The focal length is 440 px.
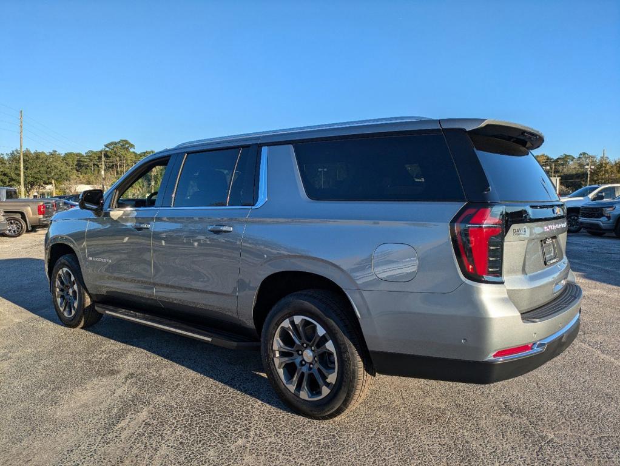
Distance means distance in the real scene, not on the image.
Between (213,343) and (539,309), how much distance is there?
2.23 meters

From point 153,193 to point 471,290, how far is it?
11.0 feet

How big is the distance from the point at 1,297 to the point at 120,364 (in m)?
3.88

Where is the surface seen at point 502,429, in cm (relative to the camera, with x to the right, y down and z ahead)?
(121, 123, 276)

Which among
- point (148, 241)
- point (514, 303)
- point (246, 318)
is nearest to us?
point (514, 303)

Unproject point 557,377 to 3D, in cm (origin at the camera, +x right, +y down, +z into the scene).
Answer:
(199, 116, 353)

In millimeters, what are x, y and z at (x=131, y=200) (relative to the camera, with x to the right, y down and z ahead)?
(-1924, -351, 4750)

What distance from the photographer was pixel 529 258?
8.43ft

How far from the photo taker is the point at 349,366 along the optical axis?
8.70 ft

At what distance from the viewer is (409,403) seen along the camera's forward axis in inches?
123

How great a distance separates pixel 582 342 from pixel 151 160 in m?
4.59

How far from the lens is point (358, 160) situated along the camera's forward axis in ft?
9.36

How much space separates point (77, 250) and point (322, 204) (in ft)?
10.3

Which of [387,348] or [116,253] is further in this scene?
[116,253]

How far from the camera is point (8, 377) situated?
362 centimetres

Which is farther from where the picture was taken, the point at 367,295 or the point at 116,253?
the point at 116,253

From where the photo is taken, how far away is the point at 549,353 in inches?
102

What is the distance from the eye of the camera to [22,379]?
3.57m

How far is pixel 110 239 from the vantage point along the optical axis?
4270 millimetres

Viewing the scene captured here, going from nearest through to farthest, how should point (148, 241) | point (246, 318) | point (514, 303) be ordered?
1. point (514, 303)
2. point (246, 318)
3. point (148, 241)

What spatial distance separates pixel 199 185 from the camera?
148 inches

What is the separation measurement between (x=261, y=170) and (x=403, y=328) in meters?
1.59

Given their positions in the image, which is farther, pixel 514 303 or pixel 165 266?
pixel 165 266
